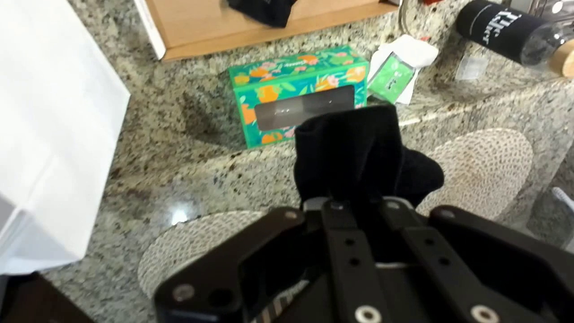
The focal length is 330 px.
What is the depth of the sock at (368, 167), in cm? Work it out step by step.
Real size: about 4.1 cm
Edge pixels: (368, 201), (369, 106)
Size in pixels = sqrt((369 - 368)^2 + (201 - 106)^2) = 95 px
Distance = focal length * real size / size in pixels = 330 * 4.1 / 95 = 14.2 cm
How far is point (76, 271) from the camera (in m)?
0.643
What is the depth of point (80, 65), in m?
0.439
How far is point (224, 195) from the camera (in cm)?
61.3
